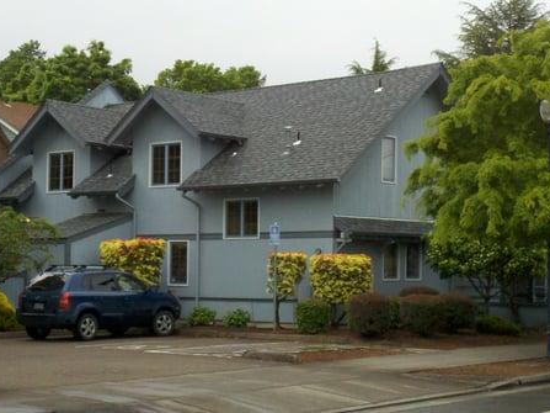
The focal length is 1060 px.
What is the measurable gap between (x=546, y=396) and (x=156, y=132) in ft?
59.6

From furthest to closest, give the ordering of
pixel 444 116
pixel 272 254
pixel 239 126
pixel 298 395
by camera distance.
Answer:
1. pixel 239 126
2. pixel 272 254
3. pixel 444 116
4. pixel 298 395

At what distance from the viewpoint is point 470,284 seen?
103 ft

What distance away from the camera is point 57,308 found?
80.9 feet

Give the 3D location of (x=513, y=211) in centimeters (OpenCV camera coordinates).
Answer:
(452, 9, 2001)

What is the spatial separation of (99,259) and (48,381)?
46.9 ft

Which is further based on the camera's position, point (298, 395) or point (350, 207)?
point (350, 207)

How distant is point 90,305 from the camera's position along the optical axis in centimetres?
2521

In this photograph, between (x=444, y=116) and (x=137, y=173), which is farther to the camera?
(x=137, y=173)

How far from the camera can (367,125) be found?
29636 mm

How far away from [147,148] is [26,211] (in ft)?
19.8

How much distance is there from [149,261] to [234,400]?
1495 centimetres

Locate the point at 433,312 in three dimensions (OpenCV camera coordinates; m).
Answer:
(3.76, 2.51, 25.07)

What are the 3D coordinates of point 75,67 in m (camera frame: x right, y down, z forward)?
(-11.74, -8.19, 62.33)

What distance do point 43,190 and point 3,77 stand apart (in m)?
45.7

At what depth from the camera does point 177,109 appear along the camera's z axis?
30.8 m

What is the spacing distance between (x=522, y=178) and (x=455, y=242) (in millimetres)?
7632

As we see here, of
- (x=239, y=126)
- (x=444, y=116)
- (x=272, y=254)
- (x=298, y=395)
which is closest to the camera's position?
(x=298, y=395)

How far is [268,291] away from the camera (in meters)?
27.9

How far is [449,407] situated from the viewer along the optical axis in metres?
15.2

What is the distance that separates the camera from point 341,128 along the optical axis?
29981mm

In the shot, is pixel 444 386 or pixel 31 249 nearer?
pixel 444 386

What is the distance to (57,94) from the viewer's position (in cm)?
6140
